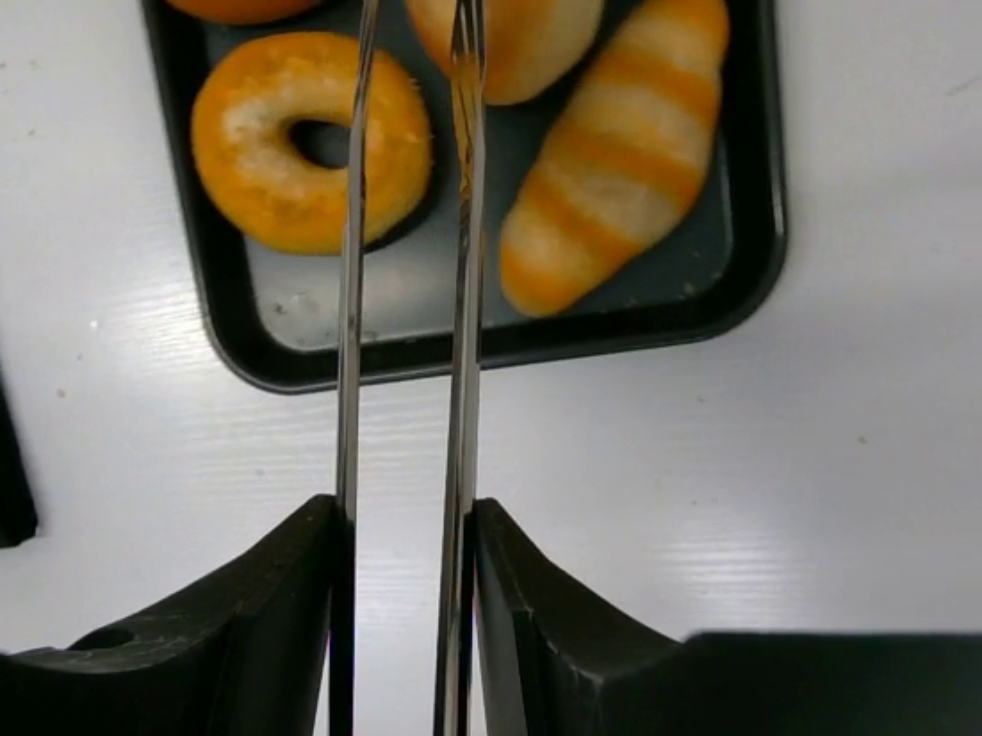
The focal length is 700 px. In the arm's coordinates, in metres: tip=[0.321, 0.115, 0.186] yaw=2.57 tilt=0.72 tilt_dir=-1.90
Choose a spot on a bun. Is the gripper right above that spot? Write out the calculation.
Bun: at (531, 45)
Where the gripper would land: (499, 399)
Offset right in the picture ≈ 0.015 m
Offset up in the picture ≈ 0.131 m
Picture right, in the arm's axes = (cos(yaw), sin(yaw)) = (cos(2.57), sin(2.57)) = (-0.841, 0.541)
Picture up, in the arm's axes = (-sin(yaw), cos(yaw)) = (-0.541, -0.841)
Move = offset right · picture right + offset up · picture up = 0.015 · (-0.841, 0.541) + 0.131 · (-0.541, -0.841) = (-0.083, -0.102) m
Target = tip + move = (0.321, 0.115) + (-0.083, -0.102) = (0.238, 0.013) m
Distance to move = √((-0.083)² + (-0.102)²) = 0.132 m
Lined up (within 0.02 m)? 0.132 ≥ 0.02, so no
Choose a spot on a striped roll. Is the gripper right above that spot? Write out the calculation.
Striped roll: at (615, 170)
Where the gripper would land: (499, 399)
Offset right in the picture ≈ 0.045 m
Offset up in the picture ≈ 0.091 m
Picture right, in the arm's axes = (cos(yaw), sin(yaw)) = (cos(2.57), sin(2.57)) = (-0.841, 0.541)
Picture up, in the arm's axes = (-sin(yaw), cos(yaw)) = (-0.541, -0.841)
Move = offset right · picture right + offset up · picture up = 0.045 · (-0.841, 0.541) + 0.091 · (-0.541, -0.841) = (-0.087, -0.052) m
Target = tip + move = (0.321, 0.115) + (-0.087, -0.052) = (0.234, 0.063) m
Distance to move = √((-0.087)² + (-0.052)²) = 0.101 m
Lined up (within 0.02 m)? 0.101 ≥ 0.02, so no
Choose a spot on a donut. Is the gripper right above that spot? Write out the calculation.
Donut: at (286, 148)
Where the gripper would land: (499, 399)
Offset right in the picture ≈ -0.085 m
Offset up in the picture ≈ 0.104 m
Picture right, in the arm's axes = (cos(yaw), sin(yaw)) = (cos(2.57), sin(2.57)) = (-0.841, 0.541)
Picture up, in the arm's axes = (-sin(yaw), cos(yaw)) = (-0.541, -0.841)
Move = offset right · picture right + offset up · picture up = -0.085 · (-0.841, 0.541) + 0.104 · (-0.541, -0.841) = (0.015, -0.133) m
Target = tip + move = (0.321, 0.115) + (0.015, -0.133) = (0.336, -0.018) m
Distance to move = √(0.015² + (-0.133)²) = 0.134 m
Lined up (within 0.02 m)? 0.134 ≥ 0.02, so no
